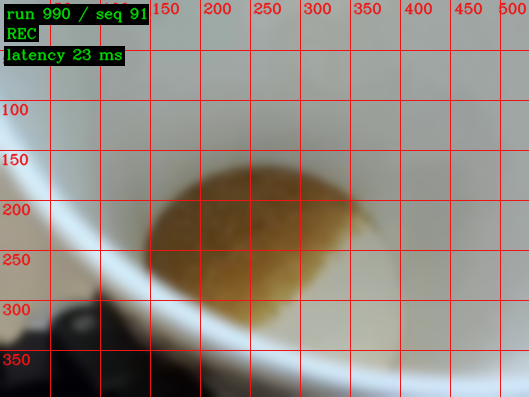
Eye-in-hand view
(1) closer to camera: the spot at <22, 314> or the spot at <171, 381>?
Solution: The spot at <171, 381>.
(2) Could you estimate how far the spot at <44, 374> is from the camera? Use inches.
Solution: 4.4 inches.
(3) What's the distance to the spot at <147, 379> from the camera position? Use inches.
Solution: 3.9 inches.
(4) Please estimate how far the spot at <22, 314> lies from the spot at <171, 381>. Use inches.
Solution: 7.1 inches.
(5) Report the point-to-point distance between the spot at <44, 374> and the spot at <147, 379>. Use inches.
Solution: 0.8 inches.
